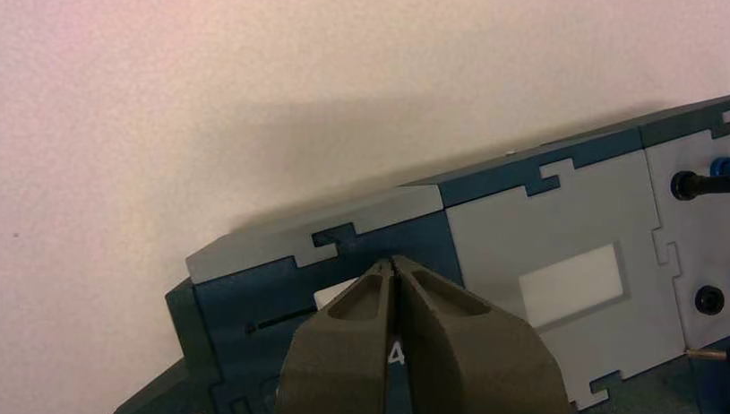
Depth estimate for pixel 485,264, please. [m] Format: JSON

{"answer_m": 0.161}

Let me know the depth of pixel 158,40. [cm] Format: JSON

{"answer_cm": 21.5}

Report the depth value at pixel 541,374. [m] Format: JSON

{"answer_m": 0.070}

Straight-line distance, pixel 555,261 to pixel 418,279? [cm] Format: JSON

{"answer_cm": 8.5}

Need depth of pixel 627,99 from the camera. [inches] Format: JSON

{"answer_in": 10.7}

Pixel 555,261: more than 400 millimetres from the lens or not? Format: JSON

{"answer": false}

